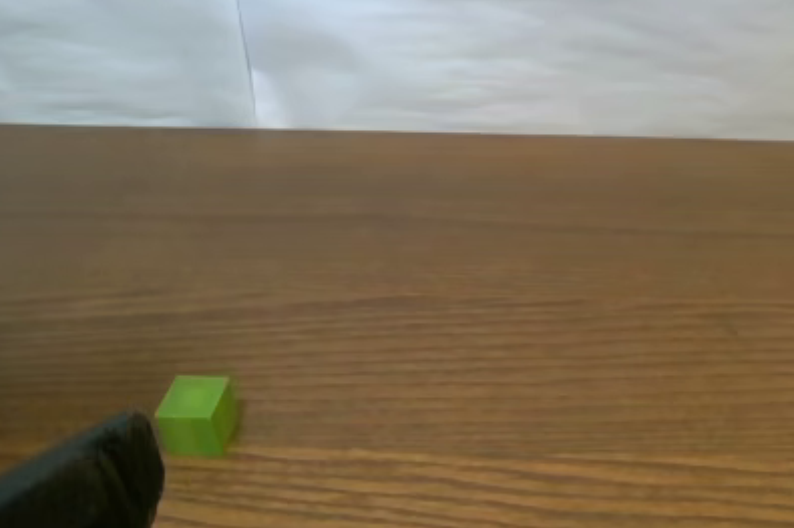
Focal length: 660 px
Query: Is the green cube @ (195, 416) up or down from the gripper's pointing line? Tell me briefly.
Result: It's down.
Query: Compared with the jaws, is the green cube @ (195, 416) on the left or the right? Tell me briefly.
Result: The green cube @ (195, 416) lies to the gripper's left.
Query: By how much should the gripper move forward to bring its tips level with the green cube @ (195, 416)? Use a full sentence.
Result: Only counting the approach direction, the green cube @ (195, 416) is forward of the fingertip plane by 6.1 inches.
